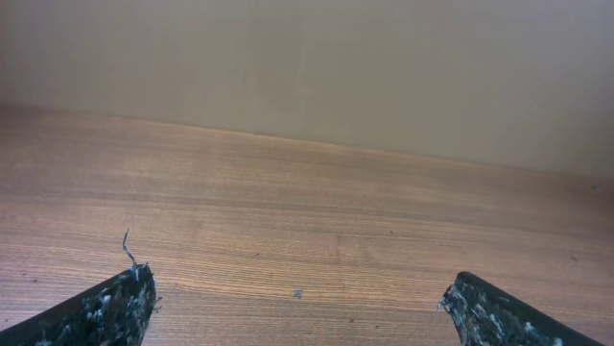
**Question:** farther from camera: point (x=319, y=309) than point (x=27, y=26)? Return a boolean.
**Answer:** false

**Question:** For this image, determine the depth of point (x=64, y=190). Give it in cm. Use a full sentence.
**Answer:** The range from the camera to point (x=64, y=190) is 38.0 centimetres.

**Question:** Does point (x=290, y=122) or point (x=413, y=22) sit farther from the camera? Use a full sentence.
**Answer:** Of point (x=290, y=122) and point (x=413, y=22), the more distant from the viewpoint is point (x=290, y=122).

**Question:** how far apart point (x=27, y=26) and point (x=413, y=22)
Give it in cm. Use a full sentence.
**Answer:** Going straight from point (x=27, y=26) to point (x=413, y=22) covers 64.9 centimetres.

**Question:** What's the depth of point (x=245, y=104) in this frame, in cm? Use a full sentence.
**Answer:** The depth of point (x=245, y=104) is 59.5 centimetres.

